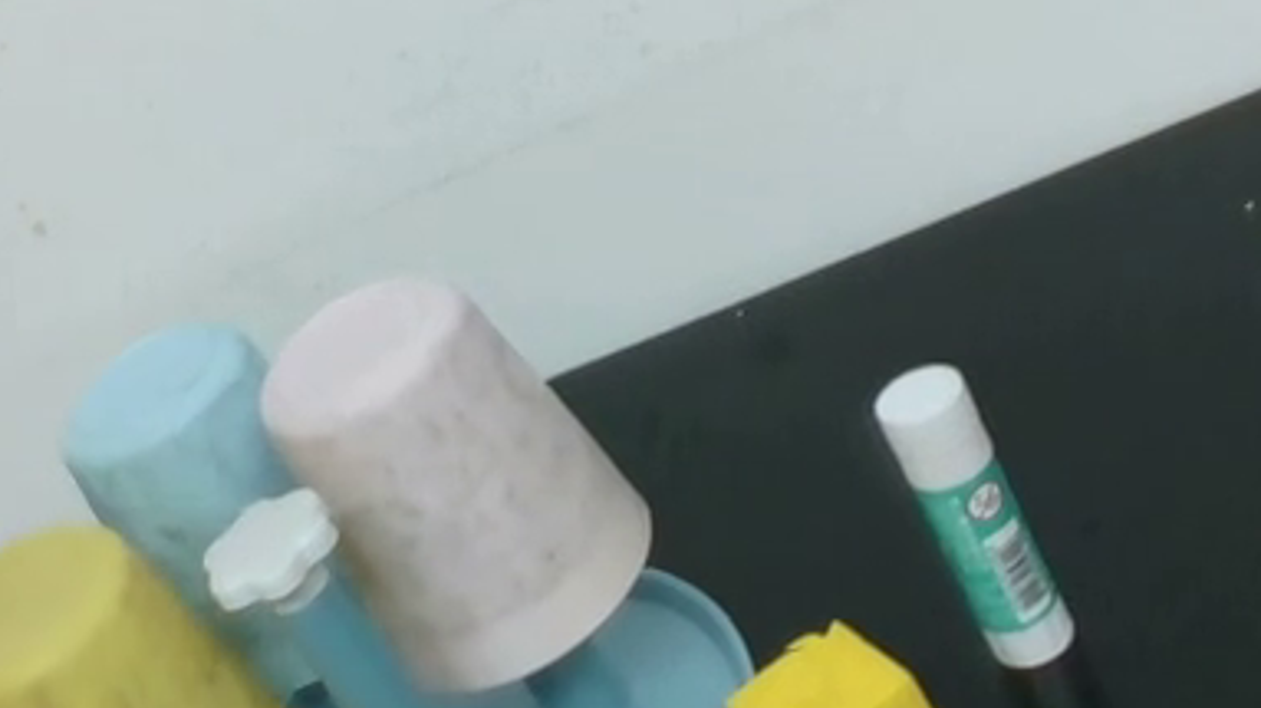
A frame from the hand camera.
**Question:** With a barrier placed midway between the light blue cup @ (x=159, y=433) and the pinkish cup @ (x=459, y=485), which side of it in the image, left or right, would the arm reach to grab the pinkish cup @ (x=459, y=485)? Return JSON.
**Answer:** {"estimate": "right"}

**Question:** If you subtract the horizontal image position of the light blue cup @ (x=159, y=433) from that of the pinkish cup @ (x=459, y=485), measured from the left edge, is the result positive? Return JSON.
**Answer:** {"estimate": "yes"}

